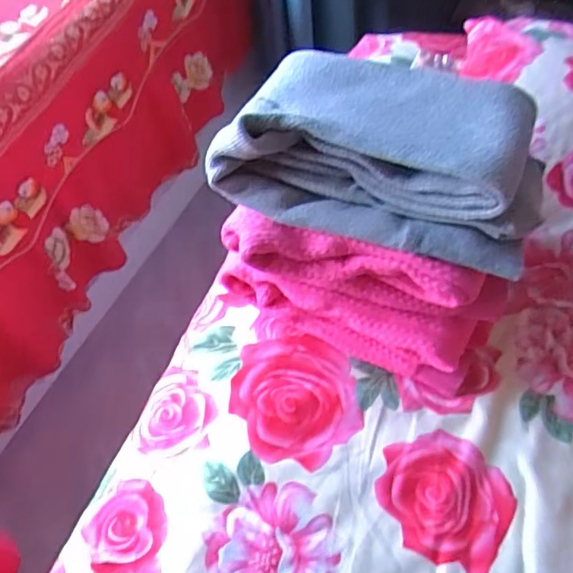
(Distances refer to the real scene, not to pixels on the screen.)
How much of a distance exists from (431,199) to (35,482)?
2.864ft

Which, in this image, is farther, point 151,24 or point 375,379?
point 151,24

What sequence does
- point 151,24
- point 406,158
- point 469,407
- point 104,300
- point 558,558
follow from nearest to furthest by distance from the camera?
point 406,158 < point 558,558 < point 469,407 < point 151,24 < point 104,300

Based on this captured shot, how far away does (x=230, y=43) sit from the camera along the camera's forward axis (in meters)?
1.197

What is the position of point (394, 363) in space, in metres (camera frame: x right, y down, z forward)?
(0.104, 0.074, 0.532)

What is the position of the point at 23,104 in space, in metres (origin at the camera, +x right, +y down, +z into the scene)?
(-0.393, -0.272, 0.827)

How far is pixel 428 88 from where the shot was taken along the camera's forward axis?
1.483ft

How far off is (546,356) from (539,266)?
0.095 m

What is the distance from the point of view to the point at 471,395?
0.525 meters

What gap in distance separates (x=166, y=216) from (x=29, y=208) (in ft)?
1.106

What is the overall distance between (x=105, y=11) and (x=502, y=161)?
2.574 ft

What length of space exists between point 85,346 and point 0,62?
1.741 ft

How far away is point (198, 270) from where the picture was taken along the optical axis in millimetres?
1203

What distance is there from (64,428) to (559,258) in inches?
34.54

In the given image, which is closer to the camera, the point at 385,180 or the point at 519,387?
the point at 385,180

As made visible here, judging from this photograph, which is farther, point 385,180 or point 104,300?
point 104,300

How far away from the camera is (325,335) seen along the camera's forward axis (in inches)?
21.81

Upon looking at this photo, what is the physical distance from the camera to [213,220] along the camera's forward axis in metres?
1.217

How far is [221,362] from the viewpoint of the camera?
22.24 inches

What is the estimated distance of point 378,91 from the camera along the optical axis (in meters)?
0.460

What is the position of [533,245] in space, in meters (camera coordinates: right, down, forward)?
(0.254, -0.043, 0.568)

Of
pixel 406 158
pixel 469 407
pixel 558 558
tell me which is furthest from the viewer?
pixel 469 407

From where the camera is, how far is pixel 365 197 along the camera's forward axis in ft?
1.444
